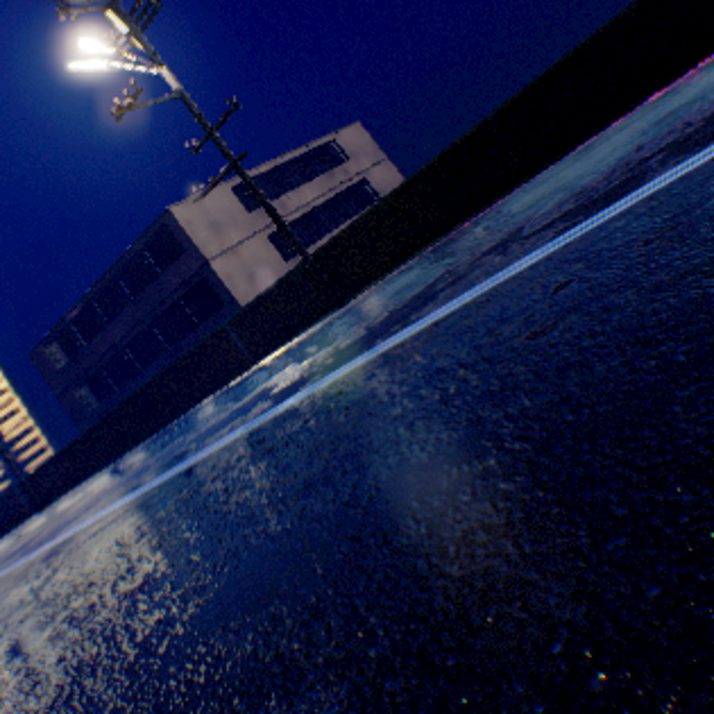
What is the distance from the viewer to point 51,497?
2591 cm

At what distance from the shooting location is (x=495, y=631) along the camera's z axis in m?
1.90

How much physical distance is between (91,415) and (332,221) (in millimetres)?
17517

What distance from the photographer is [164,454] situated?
1251cm

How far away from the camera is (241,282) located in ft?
105

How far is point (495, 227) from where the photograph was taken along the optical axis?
9844 millimetres

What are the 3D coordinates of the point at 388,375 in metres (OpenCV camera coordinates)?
(0.19, 0.10, 5.56)

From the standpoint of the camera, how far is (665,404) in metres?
2.36

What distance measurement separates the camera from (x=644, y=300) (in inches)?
130

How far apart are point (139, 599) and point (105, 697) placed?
117 cm

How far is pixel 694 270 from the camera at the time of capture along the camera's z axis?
3.23 m

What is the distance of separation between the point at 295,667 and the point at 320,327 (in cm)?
1269

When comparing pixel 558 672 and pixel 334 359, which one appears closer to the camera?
pixel 558 672

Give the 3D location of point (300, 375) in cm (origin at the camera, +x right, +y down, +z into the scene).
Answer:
(-79, 19, 951)

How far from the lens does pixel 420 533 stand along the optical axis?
8.72ft

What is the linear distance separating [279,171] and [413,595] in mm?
39176

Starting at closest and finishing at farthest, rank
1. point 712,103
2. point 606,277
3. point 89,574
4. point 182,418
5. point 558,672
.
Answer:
point 558,672 → point 606,277 → point 89,574 → point 712,103 → point 182,418

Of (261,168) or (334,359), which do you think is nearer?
(334,359)

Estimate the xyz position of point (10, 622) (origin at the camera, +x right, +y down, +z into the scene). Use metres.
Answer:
(-3.34, 2.50, 6.96)

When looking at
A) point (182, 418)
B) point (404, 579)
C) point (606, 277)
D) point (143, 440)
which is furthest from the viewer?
point (143, 440)

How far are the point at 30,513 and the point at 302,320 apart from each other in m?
16.4

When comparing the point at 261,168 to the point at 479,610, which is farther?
the point at 261,168

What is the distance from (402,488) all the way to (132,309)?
110 ft
